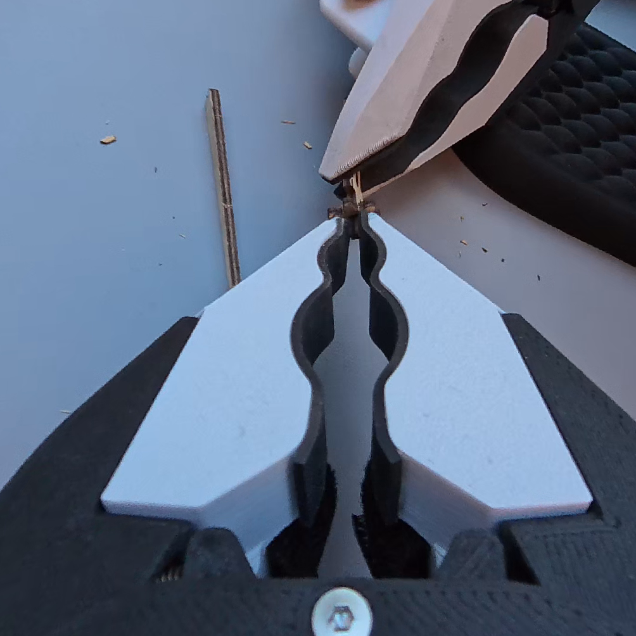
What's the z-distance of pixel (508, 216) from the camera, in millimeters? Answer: Somewhere near 205 millimeters.
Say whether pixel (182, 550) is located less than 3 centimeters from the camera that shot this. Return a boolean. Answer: false
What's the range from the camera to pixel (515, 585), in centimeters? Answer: 5.4 centimeters, roughly.
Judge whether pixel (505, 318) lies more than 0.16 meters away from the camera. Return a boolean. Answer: false
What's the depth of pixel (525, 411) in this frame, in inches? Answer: The depth is 3.0 inches.
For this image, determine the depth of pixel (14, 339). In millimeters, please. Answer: The camera is 140 millimeters from pixel (14, 339).
